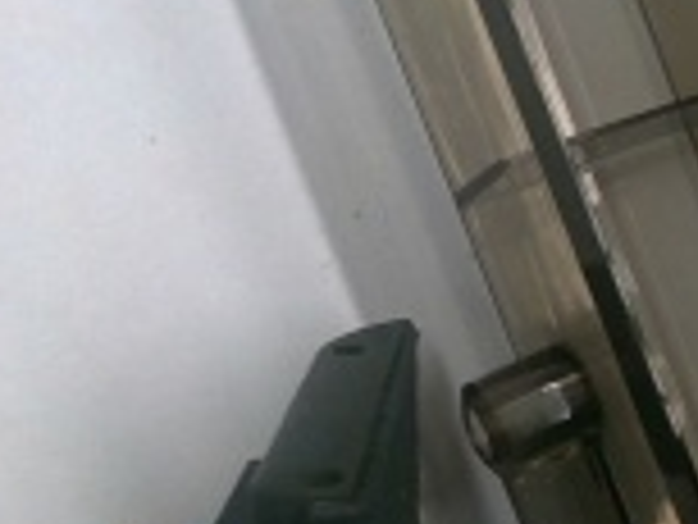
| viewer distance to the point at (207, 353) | 10.8 centimetres |
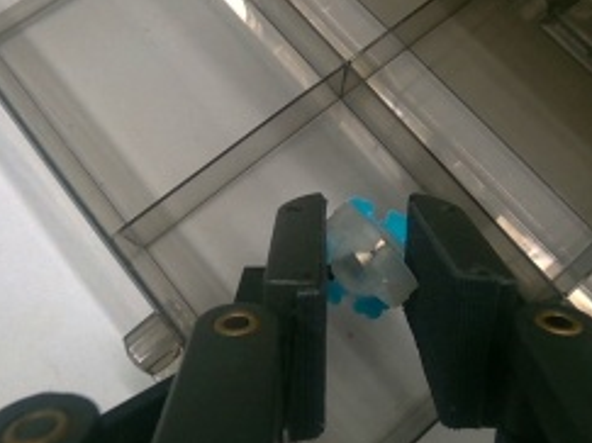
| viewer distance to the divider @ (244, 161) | 13.8 centimetres |
